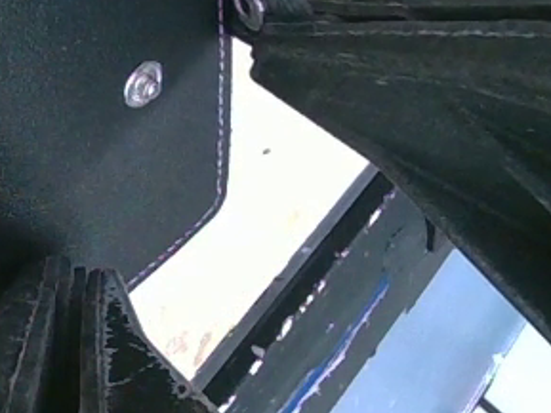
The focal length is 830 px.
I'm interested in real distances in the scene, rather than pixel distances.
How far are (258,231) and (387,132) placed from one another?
0.487 feet

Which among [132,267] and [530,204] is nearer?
[530,204]

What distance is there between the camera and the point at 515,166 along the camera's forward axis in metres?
0.129

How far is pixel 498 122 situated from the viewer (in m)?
0.128

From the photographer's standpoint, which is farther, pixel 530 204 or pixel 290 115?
pixel 290 115

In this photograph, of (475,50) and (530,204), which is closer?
(475,50)

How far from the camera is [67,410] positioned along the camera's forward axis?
92 mm

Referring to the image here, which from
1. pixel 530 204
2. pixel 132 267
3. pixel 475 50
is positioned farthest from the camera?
pixel 132 267

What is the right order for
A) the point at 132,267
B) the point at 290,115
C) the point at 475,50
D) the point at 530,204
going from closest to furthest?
the point at 475,50 → the point at 530,204 → the point at 132,267 → the point at 290,115

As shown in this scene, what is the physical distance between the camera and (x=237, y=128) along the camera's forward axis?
242mm

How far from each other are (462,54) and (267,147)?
0.146m

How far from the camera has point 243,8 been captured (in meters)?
0.148

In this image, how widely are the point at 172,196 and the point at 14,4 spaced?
66 millimetres

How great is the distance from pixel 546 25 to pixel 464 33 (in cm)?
1.1

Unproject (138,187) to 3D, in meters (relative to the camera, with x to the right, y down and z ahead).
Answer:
(-0.027, -0.004, 0.156)

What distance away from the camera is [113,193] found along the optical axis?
0.496 ft

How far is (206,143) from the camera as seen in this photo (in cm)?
16.9

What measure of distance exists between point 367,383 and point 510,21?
1.263ft

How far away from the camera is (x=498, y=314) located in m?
0.776

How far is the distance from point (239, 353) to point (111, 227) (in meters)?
0.177

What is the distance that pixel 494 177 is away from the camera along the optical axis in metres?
0.141

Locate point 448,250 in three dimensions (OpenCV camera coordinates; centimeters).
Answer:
(9.7, 2.4, 50.8)

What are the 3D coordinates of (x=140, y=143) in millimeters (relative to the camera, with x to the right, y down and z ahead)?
(-25, -12, 150)
